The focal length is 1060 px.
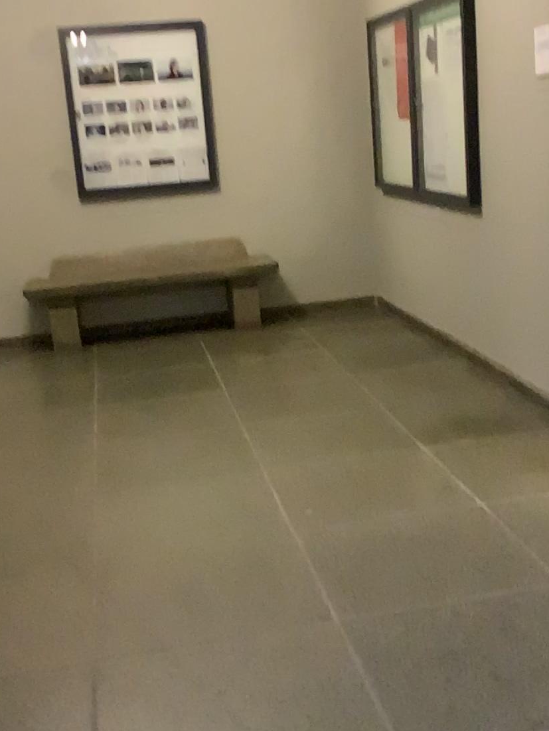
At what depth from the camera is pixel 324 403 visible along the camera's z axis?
499 centimetres

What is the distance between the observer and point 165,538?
364 cm

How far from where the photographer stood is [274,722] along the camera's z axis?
2532mm

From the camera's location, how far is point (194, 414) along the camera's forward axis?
5.01m

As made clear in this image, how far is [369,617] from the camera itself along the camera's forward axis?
2971mm

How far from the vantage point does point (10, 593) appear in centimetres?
333

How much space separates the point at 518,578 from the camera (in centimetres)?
311

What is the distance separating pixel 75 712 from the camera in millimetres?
2647
